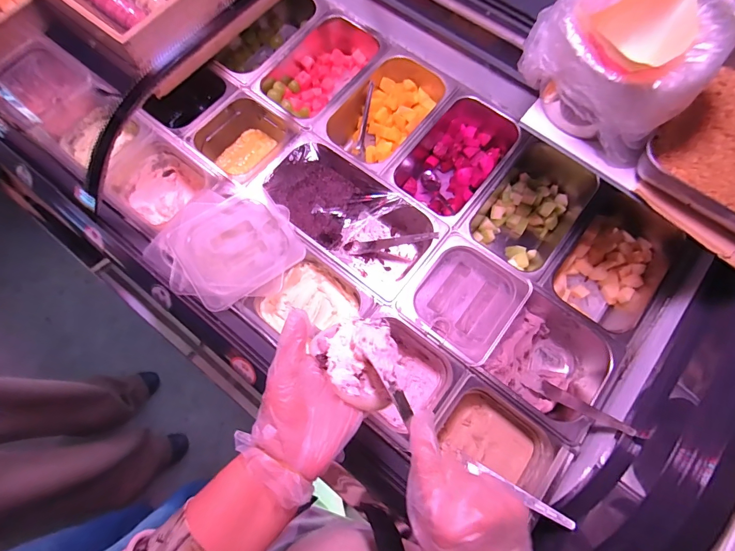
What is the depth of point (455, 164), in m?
0.688
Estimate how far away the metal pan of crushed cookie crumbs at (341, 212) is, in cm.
70.2
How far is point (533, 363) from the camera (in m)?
0.566
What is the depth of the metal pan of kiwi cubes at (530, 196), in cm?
71.0
